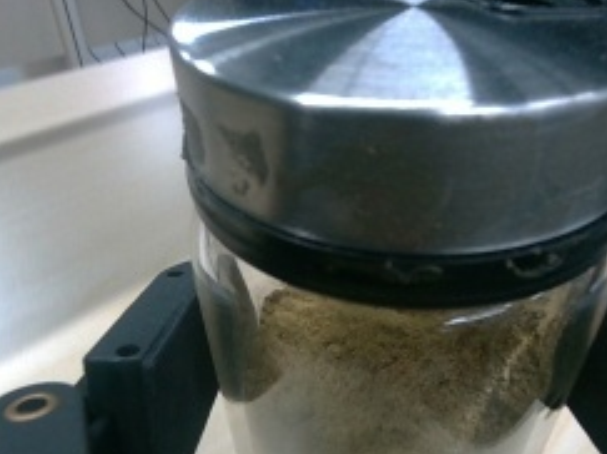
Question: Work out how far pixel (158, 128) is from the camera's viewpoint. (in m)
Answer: Estimated at 0.488 m.

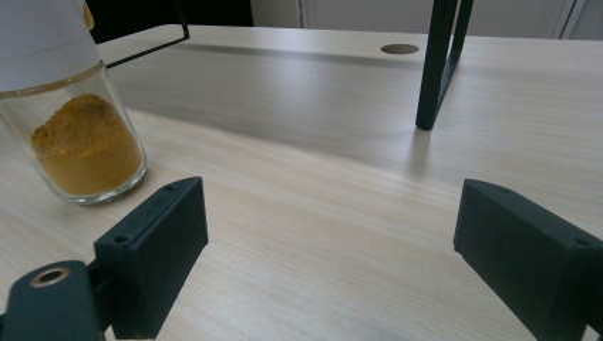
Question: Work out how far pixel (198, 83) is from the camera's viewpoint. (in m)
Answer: Estimated at 0.446 m.

